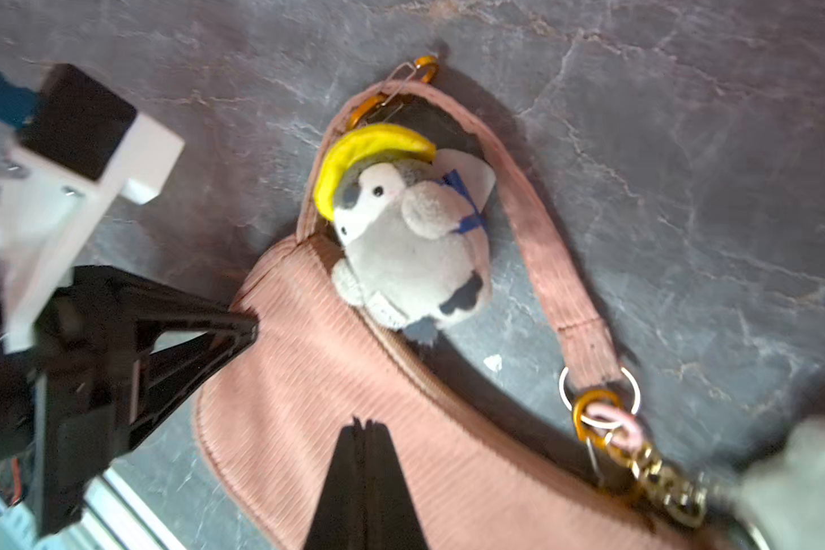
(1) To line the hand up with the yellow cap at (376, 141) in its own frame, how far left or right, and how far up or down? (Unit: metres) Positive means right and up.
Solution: 0.005, 0.048
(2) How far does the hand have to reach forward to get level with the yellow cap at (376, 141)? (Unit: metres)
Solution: 0.094
